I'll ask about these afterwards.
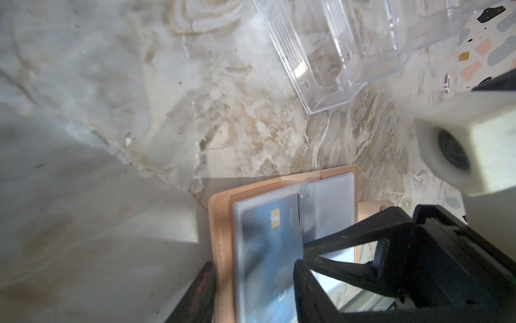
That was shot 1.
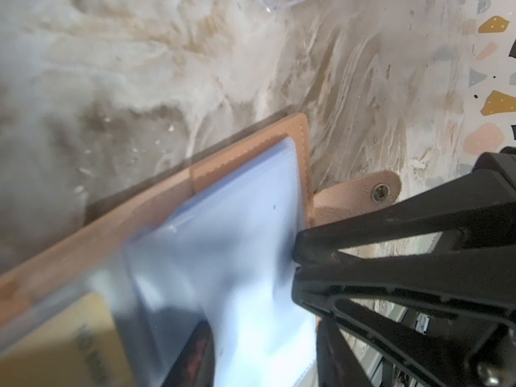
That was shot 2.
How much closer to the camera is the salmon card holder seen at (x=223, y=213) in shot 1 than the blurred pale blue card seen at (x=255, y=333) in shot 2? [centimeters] 2.3
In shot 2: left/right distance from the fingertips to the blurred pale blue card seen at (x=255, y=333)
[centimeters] left by 0.3
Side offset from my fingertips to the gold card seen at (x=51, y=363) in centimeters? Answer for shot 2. left by 4.4
